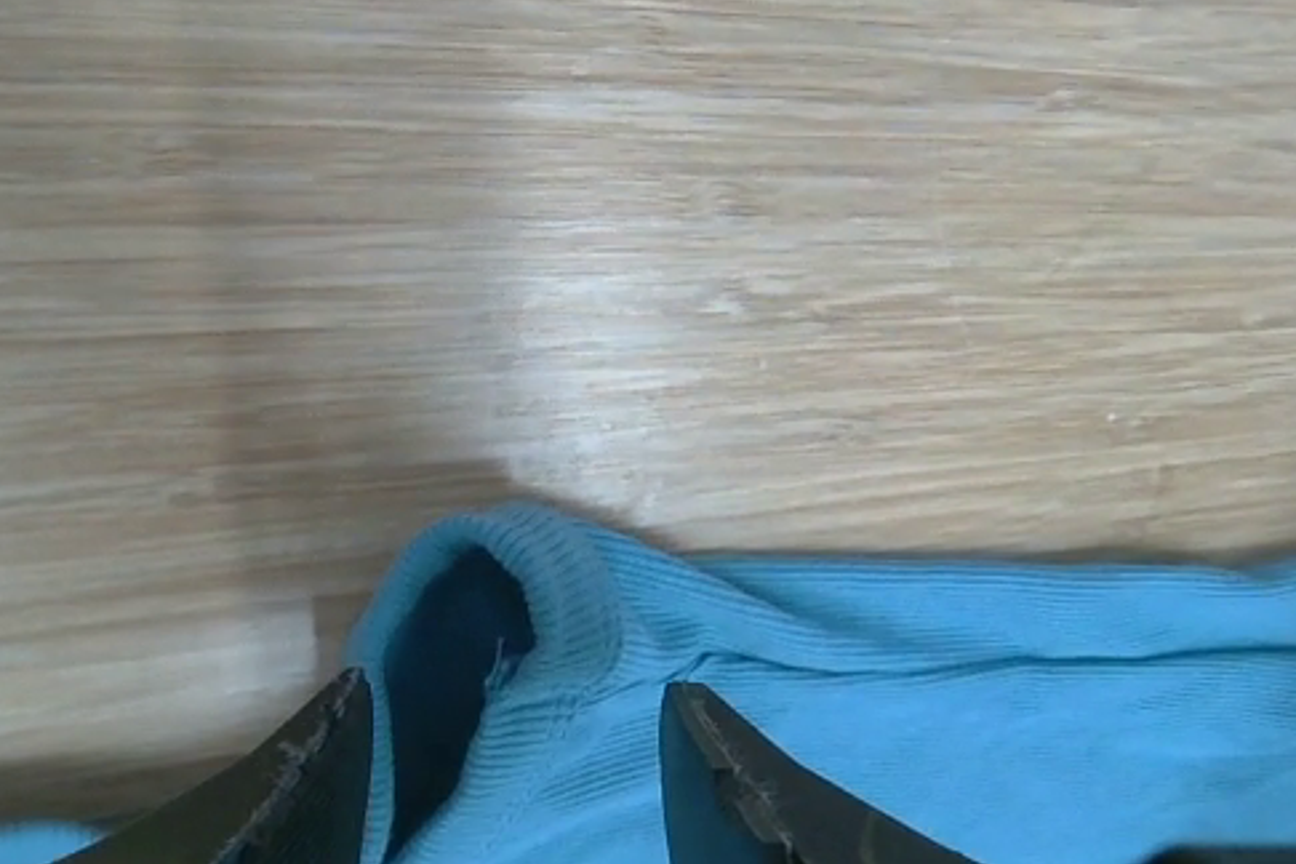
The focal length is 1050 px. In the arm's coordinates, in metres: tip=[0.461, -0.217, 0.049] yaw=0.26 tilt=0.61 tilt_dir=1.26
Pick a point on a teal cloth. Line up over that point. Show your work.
Teal cloth: at (1062, 721)
Going straight down, the gripper lands at: (503, 663)
Gap right in the picture ~ 0.140 m
Gap up in the picture ~ -0.050 m
Picture right, in the arm's axes = (cos(yaw), sin(yaw)) = (cos(0.26), sin(0.26)) = (0.966, 0.257)
Picture up, in the arm's axes = (-sin(yaw), cos(yaw)) = (-0.257, 0.966)
Move = gap right * picture right + gap up * picture up = 0.140 * (0.966, 0.257) + (-0.050) * (-0.257, 0.966) = (0.148, -0.012) m
Target = tip + move = (0.461, -0.217) + (0.148, -0.012) = (0.609, -0.229) m
Length of the move = sqrt(0.148**2 + (-0.012)**2) = 0.148 m
Lined up to begin with (within 0.02 m)? 0.148 >= 0.02, so no
